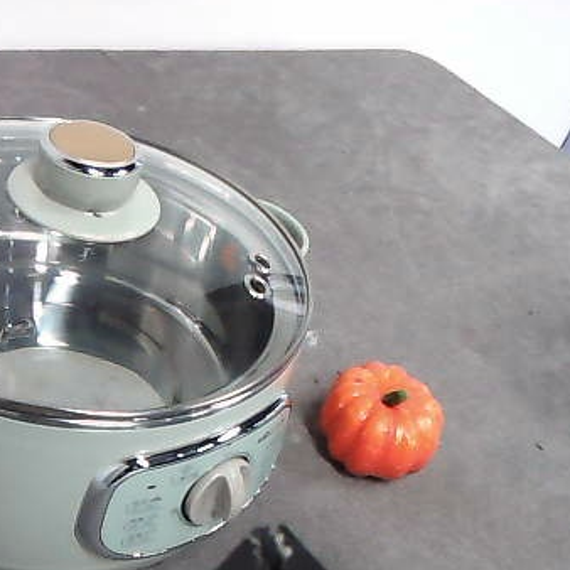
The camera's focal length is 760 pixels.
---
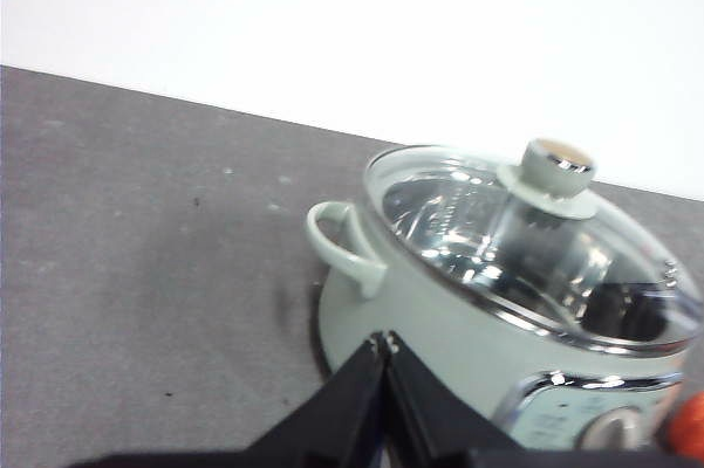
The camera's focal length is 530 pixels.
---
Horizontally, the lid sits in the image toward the right.
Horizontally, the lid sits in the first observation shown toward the left.
